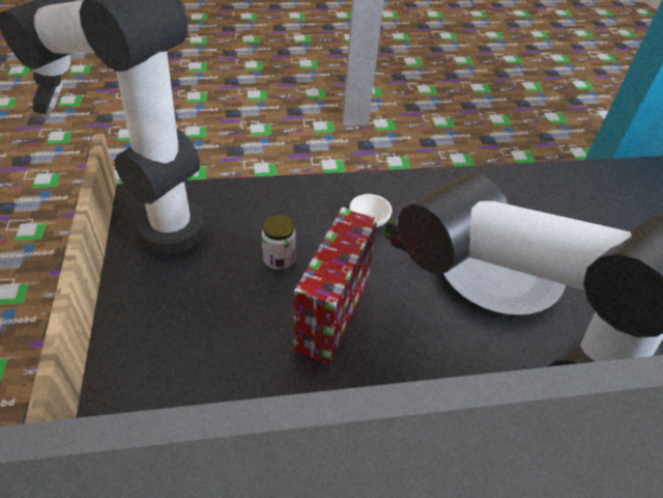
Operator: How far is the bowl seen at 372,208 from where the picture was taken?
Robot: Roughly 1205 millimetres.
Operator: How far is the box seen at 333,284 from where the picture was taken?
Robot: Roughly 847 millimetres.
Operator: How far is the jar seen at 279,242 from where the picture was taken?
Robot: Roughly 1024 millimetres.
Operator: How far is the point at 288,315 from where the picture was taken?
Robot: Roughly 1008 millimetres.
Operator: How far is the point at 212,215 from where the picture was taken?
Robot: Roughly 1176 millimetres.
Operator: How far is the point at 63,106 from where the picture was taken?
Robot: Roughly 2559 millimetres.
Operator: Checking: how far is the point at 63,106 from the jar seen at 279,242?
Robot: Roughly 2019 millimetres.
